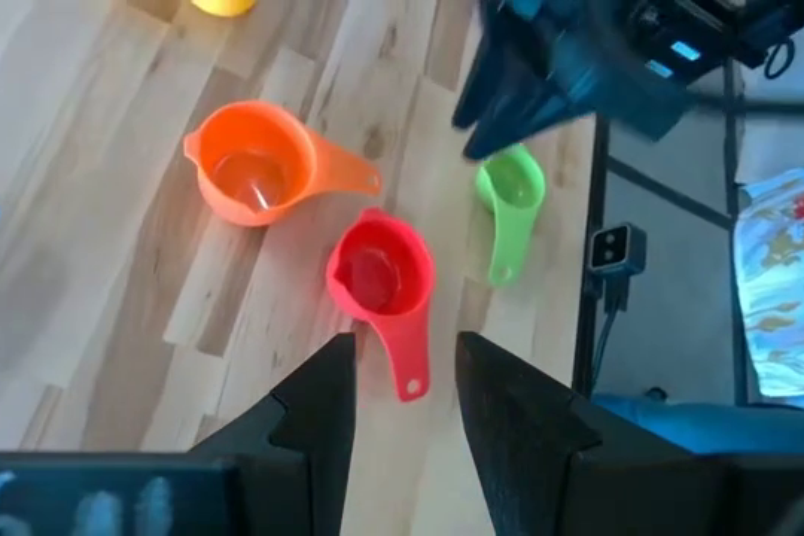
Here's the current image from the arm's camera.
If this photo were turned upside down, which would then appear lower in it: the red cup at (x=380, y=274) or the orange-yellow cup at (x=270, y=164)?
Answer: the orange-yellow cup
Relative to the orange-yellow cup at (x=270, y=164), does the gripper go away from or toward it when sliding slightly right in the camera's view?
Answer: away from
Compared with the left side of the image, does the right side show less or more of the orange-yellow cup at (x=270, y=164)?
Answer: less
